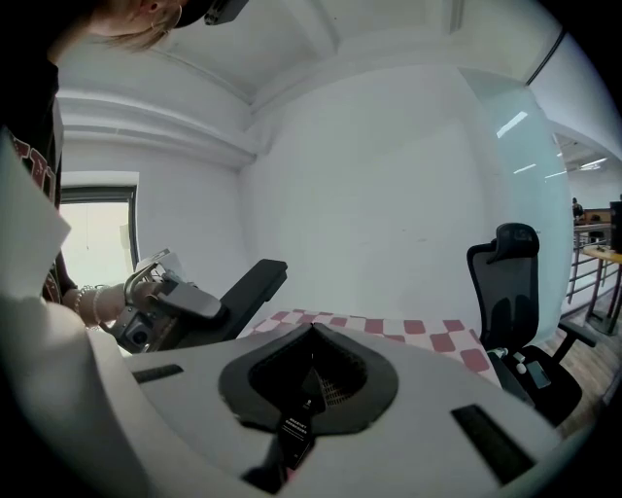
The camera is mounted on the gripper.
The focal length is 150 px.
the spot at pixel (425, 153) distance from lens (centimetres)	73.4
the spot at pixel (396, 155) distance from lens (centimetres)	82.5
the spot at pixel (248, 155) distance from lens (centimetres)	133.4
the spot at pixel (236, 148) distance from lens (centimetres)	121.7
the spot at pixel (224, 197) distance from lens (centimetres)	138.8
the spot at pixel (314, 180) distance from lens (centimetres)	111.6
